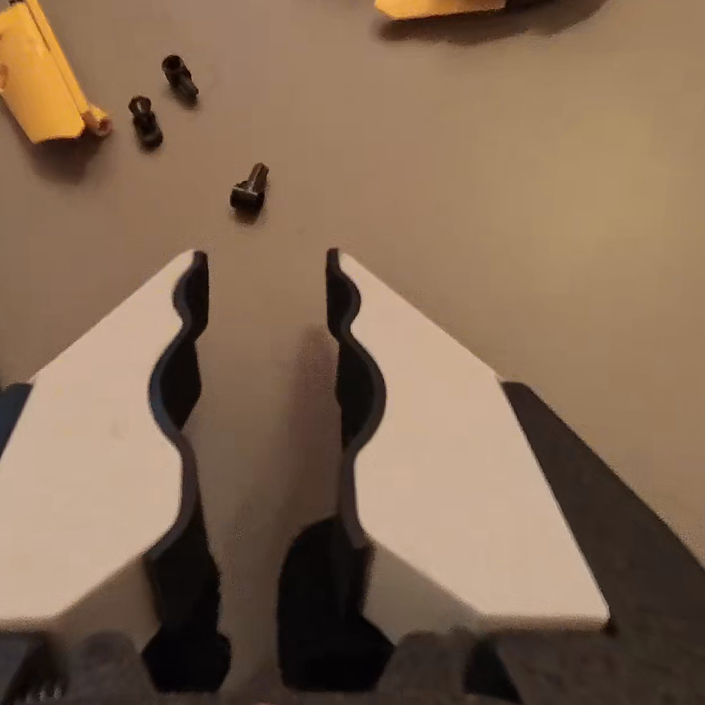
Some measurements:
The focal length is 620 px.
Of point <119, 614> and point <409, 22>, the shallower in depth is point <119, 614>.
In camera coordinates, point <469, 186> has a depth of 180 mm.
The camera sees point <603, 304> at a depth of 168 mm.
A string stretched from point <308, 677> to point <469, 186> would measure 135 mm.
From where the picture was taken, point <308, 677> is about 148 mm away.
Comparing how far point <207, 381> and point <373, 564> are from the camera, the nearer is point <373, 564>.
